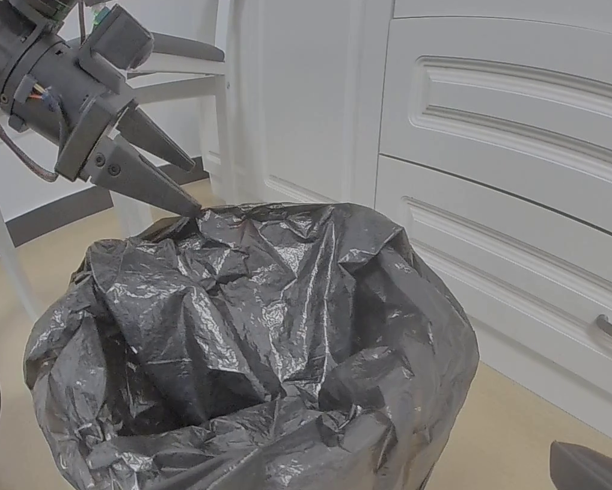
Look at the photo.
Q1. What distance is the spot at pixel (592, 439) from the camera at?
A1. I'd say 23.9 centimetres.

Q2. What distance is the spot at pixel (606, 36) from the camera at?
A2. I'd say 16.6 centimetres.

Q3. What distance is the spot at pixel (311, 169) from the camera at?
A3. I'd say 58.8 centimetres.

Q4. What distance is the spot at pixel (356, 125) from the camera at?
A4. I'd say 45.9 centimetres.

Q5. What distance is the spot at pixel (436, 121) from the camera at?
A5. I'd say 34.6 centimetres.

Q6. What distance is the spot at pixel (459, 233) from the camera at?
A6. I'd say 36.5 centimetres.

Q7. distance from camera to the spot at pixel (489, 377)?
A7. It's about 36.6 centimetres away.

